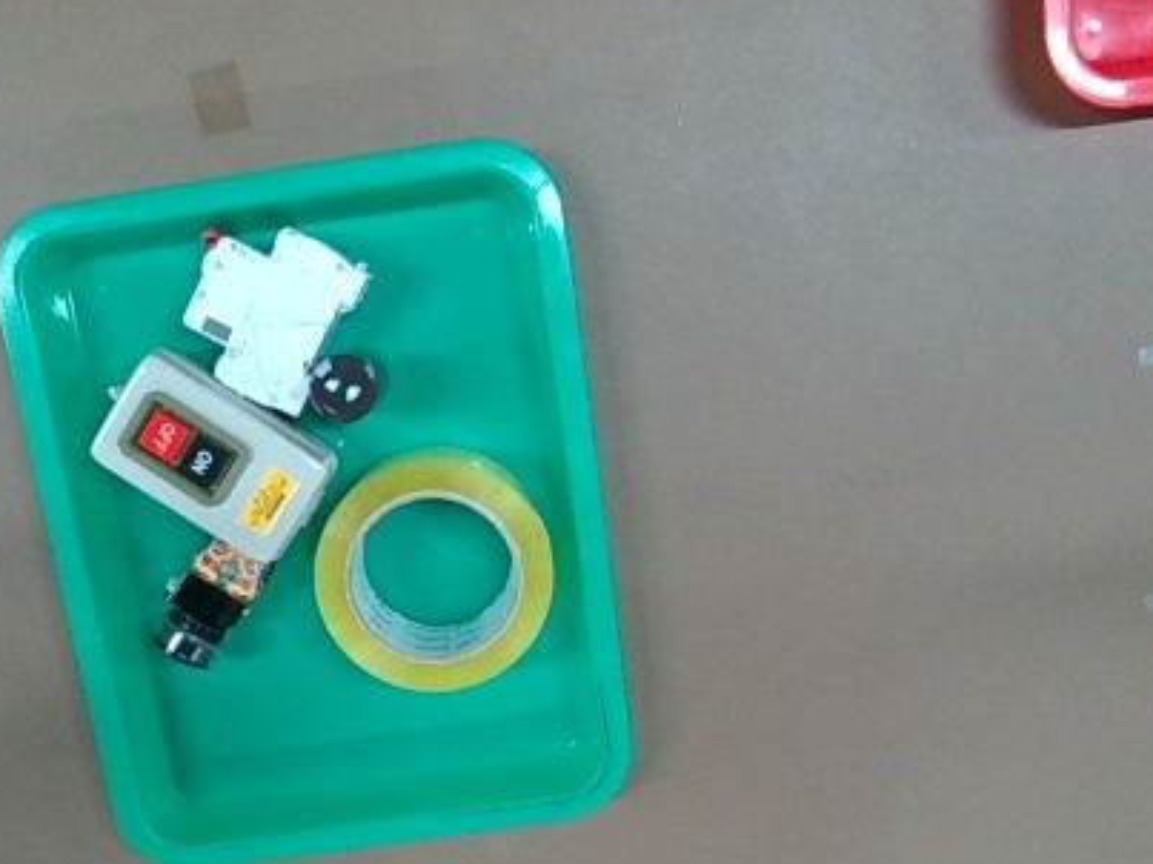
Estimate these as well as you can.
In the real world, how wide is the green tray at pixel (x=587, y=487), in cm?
26.4 cm

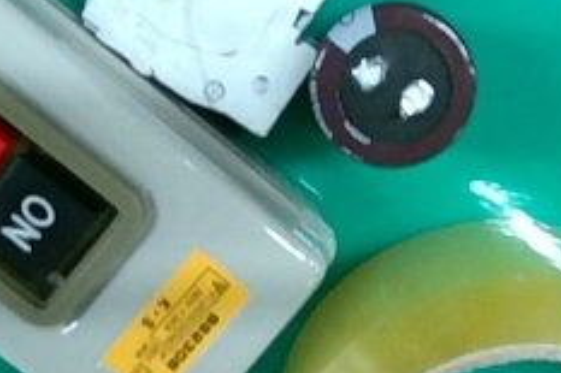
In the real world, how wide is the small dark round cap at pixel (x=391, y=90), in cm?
3.0 cm

